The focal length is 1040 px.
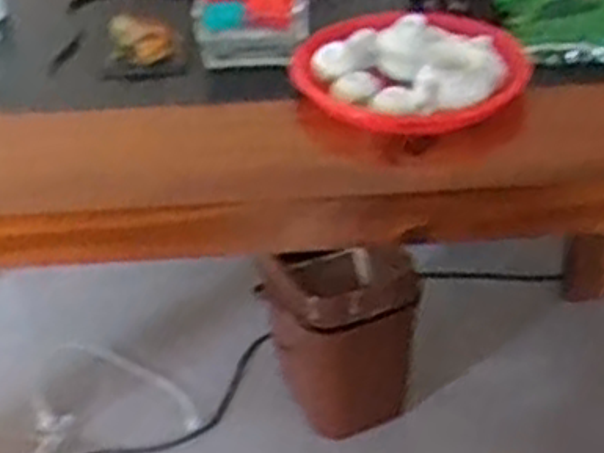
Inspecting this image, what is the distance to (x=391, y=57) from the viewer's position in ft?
3.612

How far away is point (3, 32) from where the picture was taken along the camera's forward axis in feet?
4.179

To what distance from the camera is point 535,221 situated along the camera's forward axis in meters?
0.995

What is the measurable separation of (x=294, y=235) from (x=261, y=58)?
0.807ft

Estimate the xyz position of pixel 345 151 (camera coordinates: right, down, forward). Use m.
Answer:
(0.047, -0.080, 1.102)

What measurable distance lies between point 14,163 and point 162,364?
0.667 metres

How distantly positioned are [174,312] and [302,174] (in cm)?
67.4

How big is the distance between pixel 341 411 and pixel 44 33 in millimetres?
762

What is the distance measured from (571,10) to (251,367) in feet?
2.793

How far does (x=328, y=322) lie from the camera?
1496mm

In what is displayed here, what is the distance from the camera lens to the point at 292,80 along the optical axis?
43.66 inches

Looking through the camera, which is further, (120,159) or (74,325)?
(74,325)

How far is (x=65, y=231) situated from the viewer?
3.224 ft

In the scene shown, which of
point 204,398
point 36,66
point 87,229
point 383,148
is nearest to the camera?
point 87,229

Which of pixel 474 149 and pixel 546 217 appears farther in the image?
pixel 474 149

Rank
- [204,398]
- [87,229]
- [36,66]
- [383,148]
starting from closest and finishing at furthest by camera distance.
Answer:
1. [87,229]
2. [383,148]
3. [36,66]
4. [204,398]

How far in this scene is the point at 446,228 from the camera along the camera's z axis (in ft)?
3.316

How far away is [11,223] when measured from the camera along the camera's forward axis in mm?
971

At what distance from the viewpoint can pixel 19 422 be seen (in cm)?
157.7

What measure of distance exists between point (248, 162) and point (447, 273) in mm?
826

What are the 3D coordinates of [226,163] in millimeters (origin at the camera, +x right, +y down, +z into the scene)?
(-84, -70, 1164)

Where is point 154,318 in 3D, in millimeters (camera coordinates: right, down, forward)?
(-246, 155, 1754)

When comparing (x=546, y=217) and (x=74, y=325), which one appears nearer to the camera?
(x=546, y=217)
